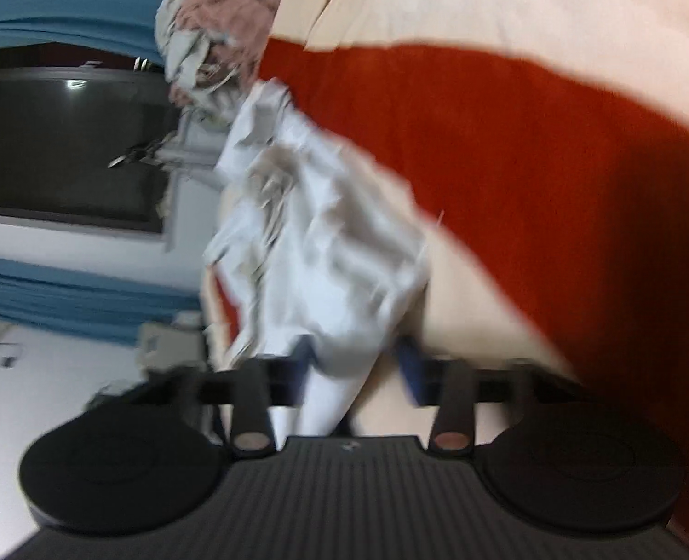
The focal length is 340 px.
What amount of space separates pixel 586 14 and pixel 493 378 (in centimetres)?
13.3

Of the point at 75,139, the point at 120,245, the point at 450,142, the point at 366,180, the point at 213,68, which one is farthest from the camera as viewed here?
the point at 120,245

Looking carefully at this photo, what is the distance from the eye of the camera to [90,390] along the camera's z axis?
4.887ft

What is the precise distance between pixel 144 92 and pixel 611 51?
1.943 m

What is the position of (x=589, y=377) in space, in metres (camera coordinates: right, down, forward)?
(0.075, 0.031, 0.082)

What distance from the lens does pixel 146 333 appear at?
1.390 m

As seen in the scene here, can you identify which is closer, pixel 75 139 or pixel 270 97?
pixel 270 97

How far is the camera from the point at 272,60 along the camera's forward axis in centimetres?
46.7

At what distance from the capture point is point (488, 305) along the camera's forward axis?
0.119m

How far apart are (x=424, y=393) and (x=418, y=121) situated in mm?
132

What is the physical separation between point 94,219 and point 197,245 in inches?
27.29

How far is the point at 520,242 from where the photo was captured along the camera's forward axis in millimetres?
108

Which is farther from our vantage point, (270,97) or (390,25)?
(270,97)

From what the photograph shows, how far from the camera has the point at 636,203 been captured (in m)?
0.071

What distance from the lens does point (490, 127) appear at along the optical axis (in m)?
0.119

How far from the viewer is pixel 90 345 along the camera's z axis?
1752 millimetres

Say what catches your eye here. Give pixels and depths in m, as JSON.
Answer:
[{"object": "striped blanket", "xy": [531, 160], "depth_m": 0.104}]

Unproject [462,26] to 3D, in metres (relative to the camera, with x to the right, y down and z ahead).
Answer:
(0.060, -0.128, 0.130)
